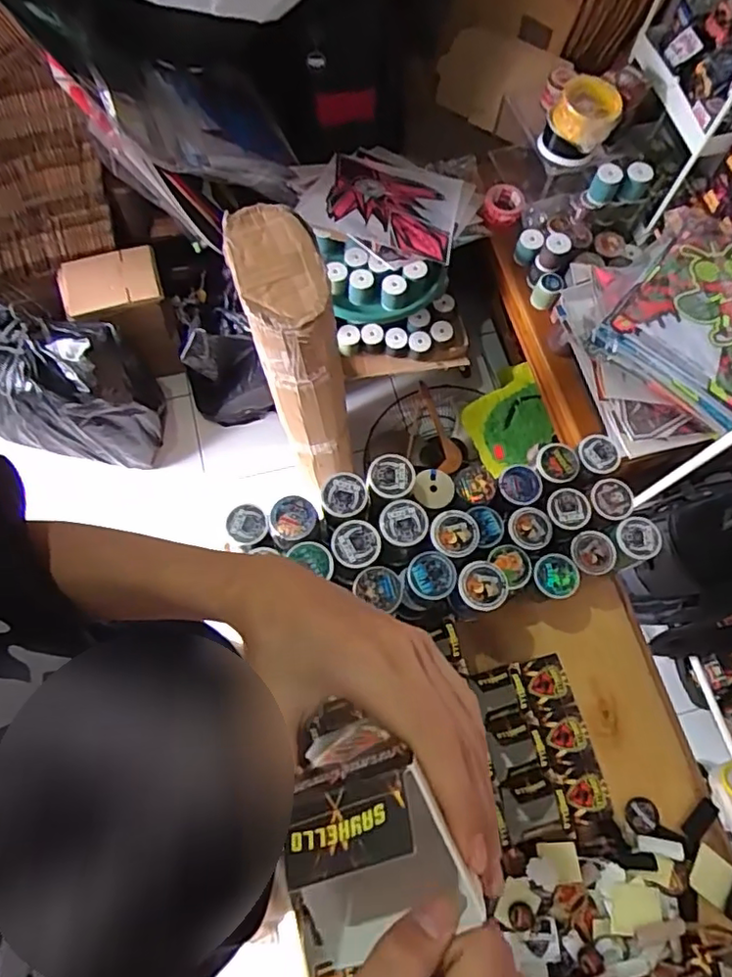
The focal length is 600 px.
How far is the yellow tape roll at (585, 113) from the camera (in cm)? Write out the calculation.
Edges: (607, 80), (567, 142)
Physical size ≈ 15.9 cm
Size in pixels = √((607 − 567)² + (142 − 80)²) = 74 px
Distance from the camera = focal length × physical size / size in pixels = 600 × 15.9 / 74 = 128.9 cm
